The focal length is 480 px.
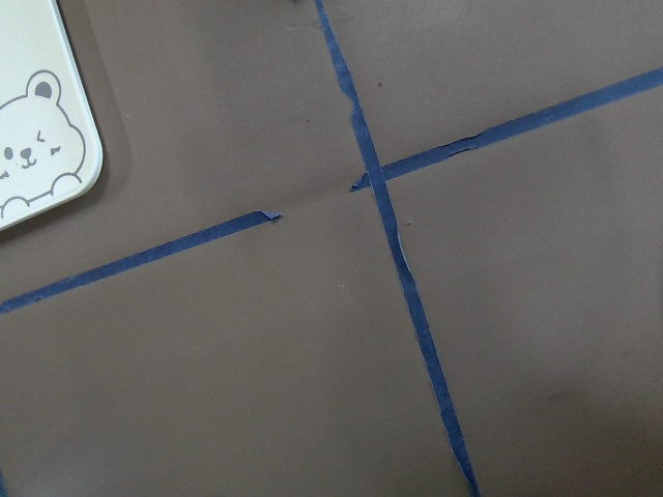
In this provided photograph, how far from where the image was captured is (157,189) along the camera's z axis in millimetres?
366

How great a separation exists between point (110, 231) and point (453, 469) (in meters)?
0.31

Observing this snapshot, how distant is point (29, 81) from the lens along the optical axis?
0.39 meters

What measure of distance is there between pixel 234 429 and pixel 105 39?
12.43 inches

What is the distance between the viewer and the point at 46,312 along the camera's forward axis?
15.63 inches

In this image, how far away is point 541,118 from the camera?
0.980 ft

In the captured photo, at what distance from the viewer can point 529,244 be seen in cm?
30.4

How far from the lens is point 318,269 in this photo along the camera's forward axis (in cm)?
33.9

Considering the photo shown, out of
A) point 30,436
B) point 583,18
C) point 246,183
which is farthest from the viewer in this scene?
point 30,436

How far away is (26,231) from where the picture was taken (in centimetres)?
39.8

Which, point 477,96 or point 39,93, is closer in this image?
point 477,96

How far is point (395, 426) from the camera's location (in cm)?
33.1

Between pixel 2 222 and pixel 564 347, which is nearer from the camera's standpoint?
pixel 564 347

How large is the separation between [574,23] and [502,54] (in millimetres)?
44

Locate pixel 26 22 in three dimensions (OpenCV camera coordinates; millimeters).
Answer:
(-248, -182, 386)

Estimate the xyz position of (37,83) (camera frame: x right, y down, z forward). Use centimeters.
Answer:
(-23.8, -13.2, 38.5)

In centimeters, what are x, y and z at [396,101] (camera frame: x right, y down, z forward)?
(4.2, -9.7, 32.0)

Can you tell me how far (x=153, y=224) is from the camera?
36.9 cm

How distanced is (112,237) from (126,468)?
0.19 meters

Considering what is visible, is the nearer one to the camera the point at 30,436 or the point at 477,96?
the point at 477,96

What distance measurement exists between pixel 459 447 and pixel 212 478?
0.19 metres

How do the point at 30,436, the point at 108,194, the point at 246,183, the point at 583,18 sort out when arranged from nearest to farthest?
the point at 583,18
the point at 246,183
the point at 108,194
the point at 30,436

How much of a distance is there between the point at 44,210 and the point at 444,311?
32.2 cm
